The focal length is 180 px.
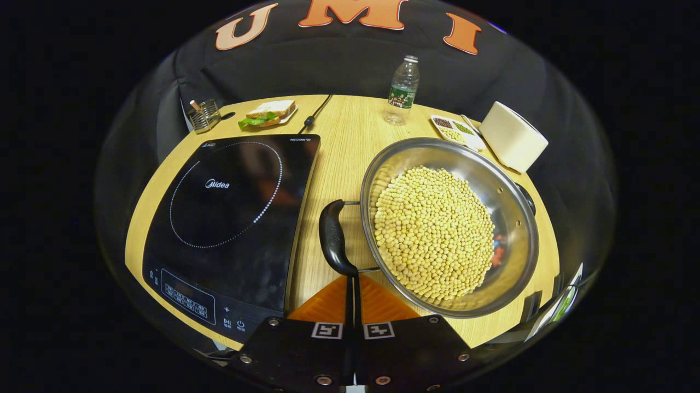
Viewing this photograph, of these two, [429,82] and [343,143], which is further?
[429,82]

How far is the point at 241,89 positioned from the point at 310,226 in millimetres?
755

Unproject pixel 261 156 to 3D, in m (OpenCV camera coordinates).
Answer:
(-0.126, -0.071, 0.221)

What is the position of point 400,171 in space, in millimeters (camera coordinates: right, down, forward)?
(77, -52, 260)

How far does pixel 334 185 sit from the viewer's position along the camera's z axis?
0.262m

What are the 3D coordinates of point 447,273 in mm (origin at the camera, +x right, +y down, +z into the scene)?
(122, 104, 179)

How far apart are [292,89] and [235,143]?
1.526ft

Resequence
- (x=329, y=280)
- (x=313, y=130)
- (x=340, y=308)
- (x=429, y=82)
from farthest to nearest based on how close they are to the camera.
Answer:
(x=429, y=82), (x=313, y=130), (x=329, y=280), (x=340, y=308)

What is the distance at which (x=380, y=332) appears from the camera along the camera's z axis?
5.8 centimetres

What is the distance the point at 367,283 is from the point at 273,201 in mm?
136

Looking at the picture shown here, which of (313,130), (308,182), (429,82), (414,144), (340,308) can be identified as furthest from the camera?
(429,82)

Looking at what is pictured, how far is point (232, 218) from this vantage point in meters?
0.163

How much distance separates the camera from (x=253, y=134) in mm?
335

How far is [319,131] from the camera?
35.0 cm

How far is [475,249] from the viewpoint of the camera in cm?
19.9

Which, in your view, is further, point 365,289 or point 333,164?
point 333,164

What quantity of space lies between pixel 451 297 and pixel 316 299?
16.6 cm

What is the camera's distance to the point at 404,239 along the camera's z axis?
0.675 feet

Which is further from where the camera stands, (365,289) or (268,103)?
(268,103)

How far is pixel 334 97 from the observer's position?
48.8cm

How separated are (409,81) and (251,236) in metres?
0.425

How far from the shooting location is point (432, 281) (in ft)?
0.563

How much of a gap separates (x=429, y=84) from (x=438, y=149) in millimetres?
465
